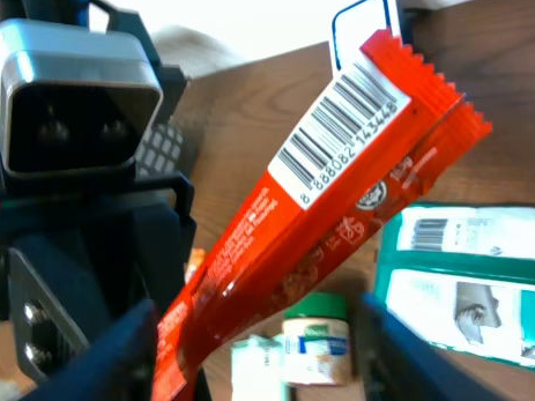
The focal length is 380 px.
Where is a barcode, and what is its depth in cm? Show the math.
Position in the image: (429, 231)
Opposite edges: (429, 218), (429, 250)
Apparent size = 250 − 218 = 32 px
Physical size ≈ 3.2 cm
Depth = focal length × physical size ÷ apparent size = 380 × 3.2 ÷ 32 = 38.0 cm
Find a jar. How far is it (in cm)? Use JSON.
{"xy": [316, 319], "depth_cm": 36.3}
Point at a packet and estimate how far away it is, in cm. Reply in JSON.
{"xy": [385, 101], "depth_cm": 7.4}
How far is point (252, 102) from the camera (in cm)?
68.1
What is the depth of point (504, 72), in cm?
39.2
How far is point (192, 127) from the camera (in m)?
0.795
